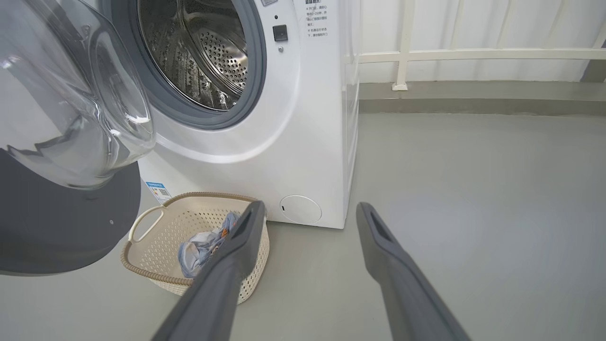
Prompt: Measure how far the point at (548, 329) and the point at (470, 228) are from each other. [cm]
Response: Approx. 22.2 centimetres

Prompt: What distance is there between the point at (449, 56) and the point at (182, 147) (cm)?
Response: Approx. 106.5 centimetres

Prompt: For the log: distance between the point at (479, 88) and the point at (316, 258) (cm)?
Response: Approx. 106.0 centimetres

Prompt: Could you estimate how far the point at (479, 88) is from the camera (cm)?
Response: Approx. 101.0 centimetres

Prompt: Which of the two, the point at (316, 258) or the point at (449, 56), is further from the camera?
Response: The point at (449, 56)

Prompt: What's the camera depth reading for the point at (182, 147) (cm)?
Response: Approx. 55.4 centimetres

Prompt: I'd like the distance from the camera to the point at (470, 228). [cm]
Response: Approx. 53.4 centimetres

